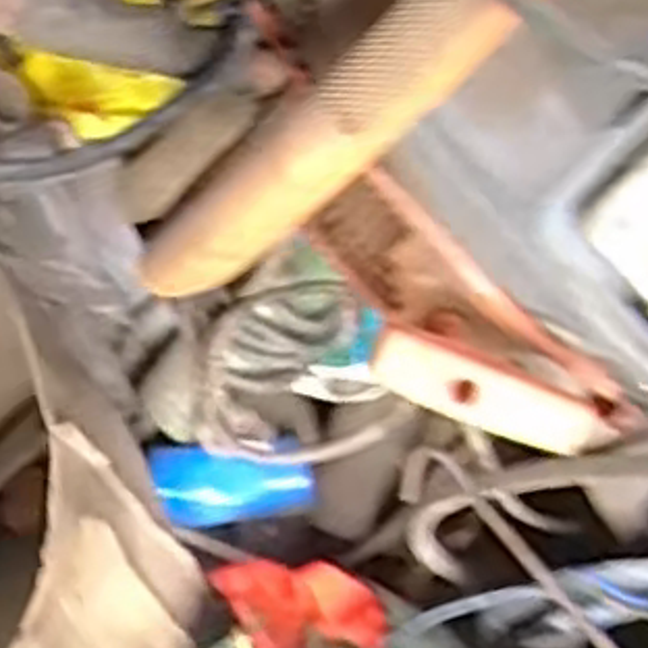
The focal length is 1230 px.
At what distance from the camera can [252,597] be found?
734 mm

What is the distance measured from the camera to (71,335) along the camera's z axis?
0.789m

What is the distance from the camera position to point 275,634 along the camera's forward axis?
75.5 centimetres

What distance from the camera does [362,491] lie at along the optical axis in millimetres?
802

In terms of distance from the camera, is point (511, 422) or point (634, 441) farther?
point (634, 441)

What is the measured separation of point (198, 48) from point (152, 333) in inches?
10.99

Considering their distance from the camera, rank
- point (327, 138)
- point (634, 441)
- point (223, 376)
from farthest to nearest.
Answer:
point (223, 376) > point (634, 441) > point (327, 138)

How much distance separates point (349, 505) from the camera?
80.3 cm

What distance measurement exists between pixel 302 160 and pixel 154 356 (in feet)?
1.642

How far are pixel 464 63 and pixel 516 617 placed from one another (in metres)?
0.404

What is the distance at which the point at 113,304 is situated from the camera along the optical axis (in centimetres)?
78.1

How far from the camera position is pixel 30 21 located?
56.2 cm

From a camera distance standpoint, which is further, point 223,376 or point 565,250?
point 223,376

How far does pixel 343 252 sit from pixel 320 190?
0.128m

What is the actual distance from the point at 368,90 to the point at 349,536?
1.740ft

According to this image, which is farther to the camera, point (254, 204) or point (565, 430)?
point (565, 430)

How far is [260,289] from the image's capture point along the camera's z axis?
2.374 ft

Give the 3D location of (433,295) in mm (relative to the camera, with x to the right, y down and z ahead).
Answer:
(39, -10, 438)

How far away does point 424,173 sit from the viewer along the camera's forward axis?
393 mm

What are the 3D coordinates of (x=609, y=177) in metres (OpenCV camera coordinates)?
(0.084, -0.043, 0.359)

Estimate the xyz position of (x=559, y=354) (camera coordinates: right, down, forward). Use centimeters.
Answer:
(8.2, 1.0, 42.9)

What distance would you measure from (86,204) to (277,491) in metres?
0.214

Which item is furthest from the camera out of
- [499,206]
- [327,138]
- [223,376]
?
[223,376]
